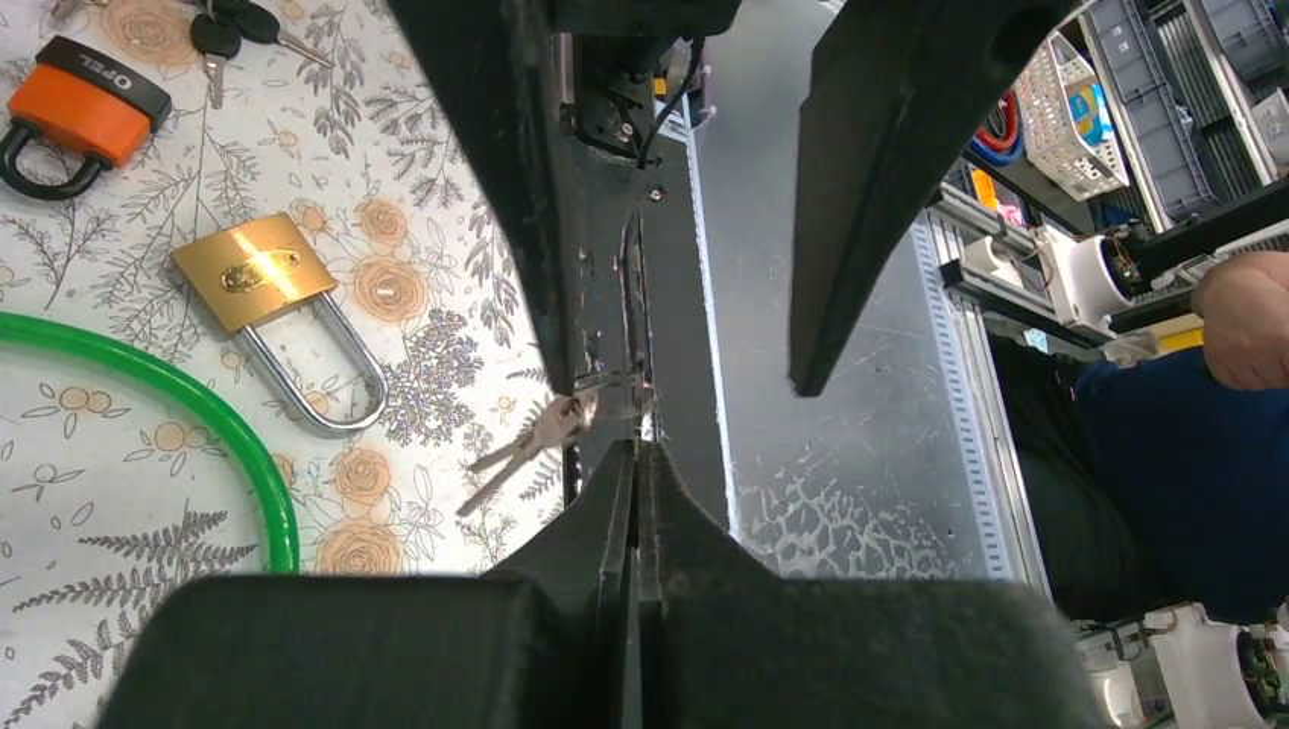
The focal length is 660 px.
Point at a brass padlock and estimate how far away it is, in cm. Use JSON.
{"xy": [253, 269], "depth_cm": 31.1}
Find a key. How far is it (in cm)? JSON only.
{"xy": [216, 38], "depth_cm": 34.5}
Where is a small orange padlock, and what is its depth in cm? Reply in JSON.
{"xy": [87, 105], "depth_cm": 28.6}
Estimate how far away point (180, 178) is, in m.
0.319
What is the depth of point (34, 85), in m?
0.279
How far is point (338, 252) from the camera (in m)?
0.355
